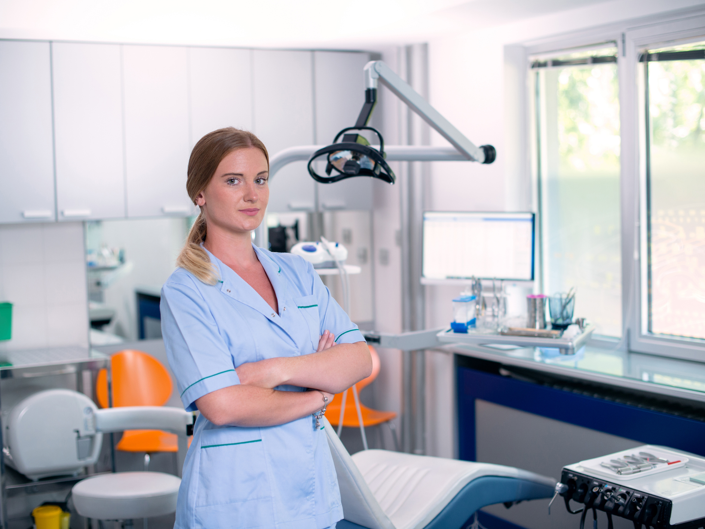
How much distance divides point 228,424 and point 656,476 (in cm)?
120

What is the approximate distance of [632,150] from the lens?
10.3 feet

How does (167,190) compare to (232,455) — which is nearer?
(232,455)

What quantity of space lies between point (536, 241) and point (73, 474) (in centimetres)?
241

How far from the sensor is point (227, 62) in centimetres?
366

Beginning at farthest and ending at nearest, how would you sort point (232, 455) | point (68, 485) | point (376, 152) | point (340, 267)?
point (68, 485)
point (340, 267)
point (376, 152)
point (232, 455)

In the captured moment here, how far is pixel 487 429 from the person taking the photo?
11.4ft

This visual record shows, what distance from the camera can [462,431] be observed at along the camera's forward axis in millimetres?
3614

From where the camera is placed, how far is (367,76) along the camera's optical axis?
2.27m

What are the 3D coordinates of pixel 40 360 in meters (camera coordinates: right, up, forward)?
(-1.43, -0.44, 3.30)

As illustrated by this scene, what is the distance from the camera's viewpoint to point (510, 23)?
346 cm

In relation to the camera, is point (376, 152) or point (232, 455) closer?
point (232, 455)

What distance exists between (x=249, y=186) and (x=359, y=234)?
2.81 meters

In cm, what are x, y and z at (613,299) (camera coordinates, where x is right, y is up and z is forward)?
(120, -16, 331)

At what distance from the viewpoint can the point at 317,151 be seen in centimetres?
227

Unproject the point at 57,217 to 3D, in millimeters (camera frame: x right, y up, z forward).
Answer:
(-1391, 221, 3375)

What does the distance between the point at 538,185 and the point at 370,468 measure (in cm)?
179

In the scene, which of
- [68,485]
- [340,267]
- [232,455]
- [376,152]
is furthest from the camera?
[68,485]

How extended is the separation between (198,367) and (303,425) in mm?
279

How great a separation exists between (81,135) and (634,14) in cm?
253

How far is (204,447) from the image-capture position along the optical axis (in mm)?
1511

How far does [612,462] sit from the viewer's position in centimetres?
203
